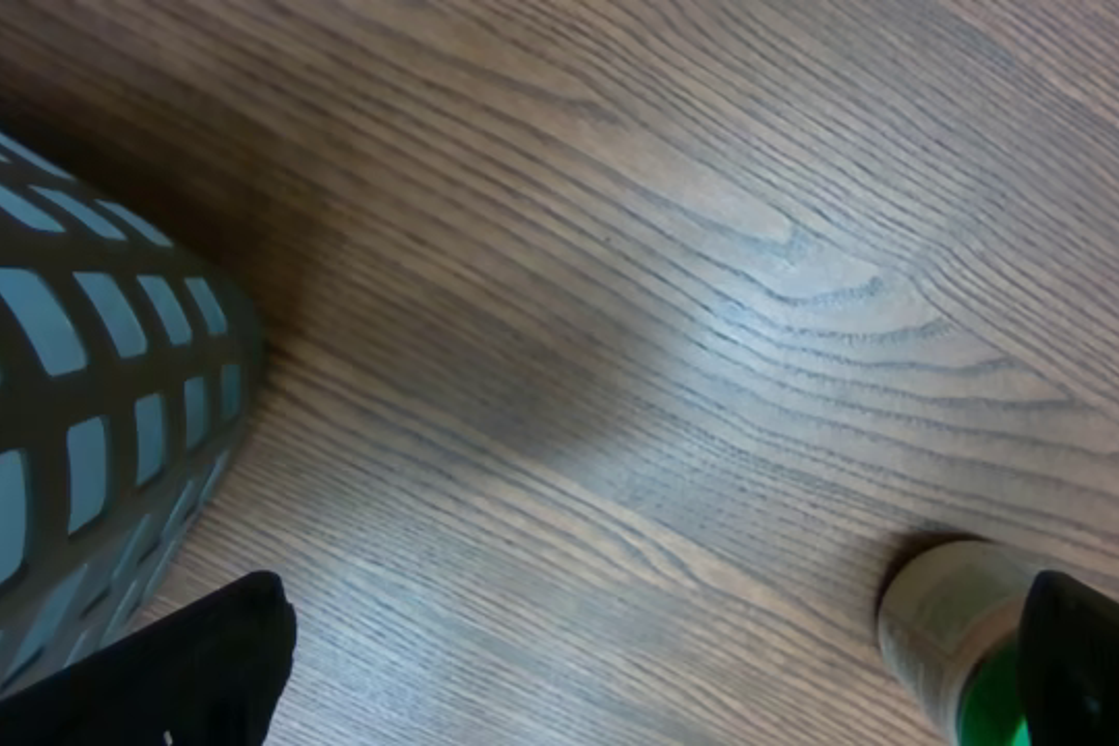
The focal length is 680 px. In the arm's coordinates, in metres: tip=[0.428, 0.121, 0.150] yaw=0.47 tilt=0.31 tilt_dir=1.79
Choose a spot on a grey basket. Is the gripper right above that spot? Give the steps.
Grey basket: pixel (108, 340)
Where the gripper would land: (584, 400)
Error right in the picture ~ -0.096 m
Error up in the picture ~ 0.033 m
Picture right, in the arm's axes = (cos(yaw), sin(yaw)) = (cos(0.47), sin(0.47)) = (0.892, 0.453)
Picture up, in the arm's axes = (-sin(yaw), cos(yaw)) = (-0.453, 0.892)
Move = error right * picture right + error up * picture up = -0.096 * (0.892, 0.453) + 0.033 * (-0.453, 0.892) = (-0.101, -0.014) m
Target = tip + move = (0.428, 0.121) + (-0.101, -0.014) = (0.327, 0.107) m
Length of the move = sqrt((-0.101)**2 + (-0.014)**2) = 0.102 m
Lined up (within 0.02 m)? 0.102 >= 0.02, so no
